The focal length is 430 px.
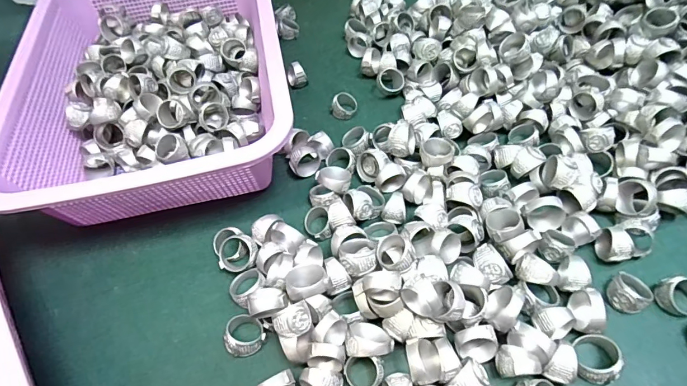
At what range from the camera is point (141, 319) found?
31.0 cm

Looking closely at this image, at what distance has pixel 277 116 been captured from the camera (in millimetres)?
311

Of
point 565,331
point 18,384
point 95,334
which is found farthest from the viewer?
point 95,334

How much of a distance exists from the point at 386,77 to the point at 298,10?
0.586 feet

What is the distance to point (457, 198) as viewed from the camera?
1.058ft

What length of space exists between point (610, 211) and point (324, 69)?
29.7 centimetres

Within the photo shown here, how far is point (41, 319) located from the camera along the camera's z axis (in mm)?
316

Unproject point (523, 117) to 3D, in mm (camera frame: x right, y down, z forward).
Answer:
(156, -65, 374)

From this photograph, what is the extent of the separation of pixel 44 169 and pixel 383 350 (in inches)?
11.82

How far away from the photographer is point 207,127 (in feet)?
1.245

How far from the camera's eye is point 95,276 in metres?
0.334

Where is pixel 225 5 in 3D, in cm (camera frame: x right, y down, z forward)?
(-13.2, -21.0, 48.2)

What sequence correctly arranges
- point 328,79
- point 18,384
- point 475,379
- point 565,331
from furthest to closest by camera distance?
point 328,79
point 565,331
point 475,379
point 18,384

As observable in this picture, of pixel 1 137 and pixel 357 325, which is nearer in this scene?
pixel 357 325

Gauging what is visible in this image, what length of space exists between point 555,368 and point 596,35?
30.6cm

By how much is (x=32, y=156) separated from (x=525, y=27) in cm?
43.4

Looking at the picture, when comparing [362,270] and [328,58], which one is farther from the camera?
[328,58]

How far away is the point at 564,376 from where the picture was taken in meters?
0.249

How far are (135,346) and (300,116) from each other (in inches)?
9.43

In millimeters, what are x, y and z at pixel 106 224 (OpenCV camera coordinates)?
(-198, 26, 359)

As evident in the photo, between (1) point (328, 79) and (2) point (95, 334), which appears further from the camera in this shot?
(1) point (328, 79)

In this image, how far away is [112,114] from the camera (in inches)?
14.71

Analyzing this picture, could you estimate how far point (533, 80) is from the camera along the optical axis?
370mm
